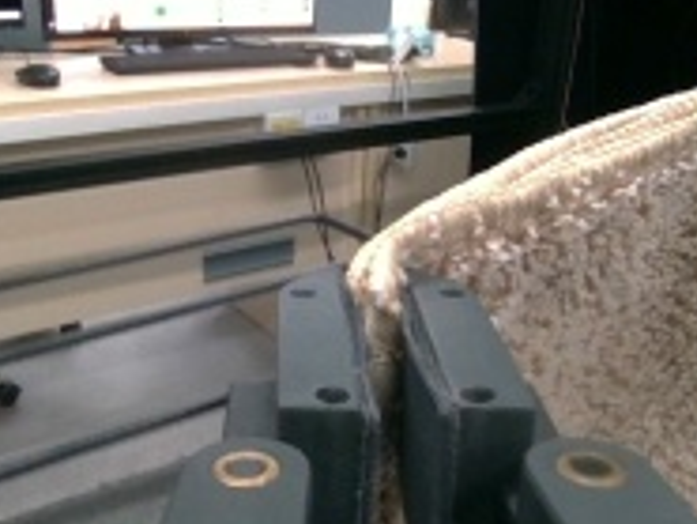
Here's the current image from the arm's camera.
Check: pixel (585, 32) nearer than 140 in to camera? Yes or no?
Yes
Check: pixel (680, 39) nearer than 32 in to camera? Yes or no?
No
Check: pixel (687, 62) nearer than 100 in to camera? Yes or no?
Yes
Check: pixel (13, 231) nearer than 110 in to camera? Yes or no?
Yes
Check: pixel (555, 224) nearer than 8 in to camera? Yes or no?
Yes
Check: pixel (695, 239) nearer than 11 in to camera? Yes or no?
Yes
